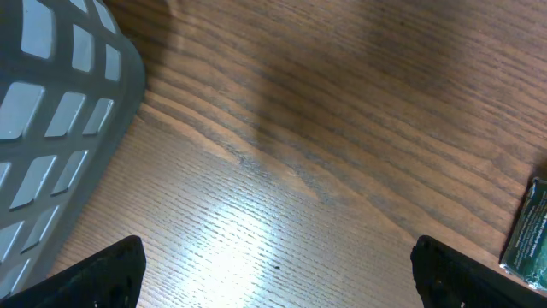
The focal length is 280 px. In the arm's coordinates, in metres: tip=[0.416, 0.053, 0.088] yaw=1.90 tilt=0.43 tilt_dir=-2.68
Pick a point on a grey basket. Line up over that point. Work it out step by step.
Grey basket: pixel (73, 69)
Going straight down, the gripper lands at: (283, 198)
Error right in the picture ~ -0.091 m
Error up in the picture ~ 0.069 m
Picture right, in the arm's axes = (cos(yaw), sin(yaw)) = (cos(1.90), sin(1.90)) = (-0.323, 0.946)
Picture up, in the arm's axes = (-sin(yaw), cos(yaw)) = (-0.946, -0.323)
Move = error right * picture right + error up * picture up = -0.091 * (-0.323, 0.946) + 0.069 * (-0.946, -0.323) = (-0.036, -0.108) m
Target = tip + move = (0.416, 0.053) + (-0.036, -0.108) = (0.380, -0.055) m
Length of the move = sqrt((-0.036)**2 + (-0.108)**2) = 0.114 m
Lined up to begin with (within 0.02 m)? 0.114 >= 0.02, so no
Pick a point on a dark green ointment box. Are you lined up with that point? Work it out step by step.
Dark green ointment box: pixel (525, 256)
Going straight down, the gripper lands at: (283, 198)
Error right in the picture ~ 0.151 m
Error up in the picture ~ -0.031 m
Picture right, in the arm's axes = (cos(yaw), sin(yaw)) = (cos(1.90), sin(1.90)) = (-0.323, 0.946)
Picture up, in the arm's axes = (-sin(yaw), cos(yaw)) = (-0.946, -0.323)
Move = error right * picture right + error up * picture up = 0.151 * (-0.323, 0.946) + (-0.031) * (-0.946, -0.323) = (-0.019, 0.153) m
Target = tip + move = (0.416, 0.053) + (-0.019, 0.153) = (0.397, 0.206) m
Length of the move = sqrt((-0.019)**2 + 0.153**2) = 0.154 m
Lined up (within 0.02 m)? 0.154 >= 0.02, so no
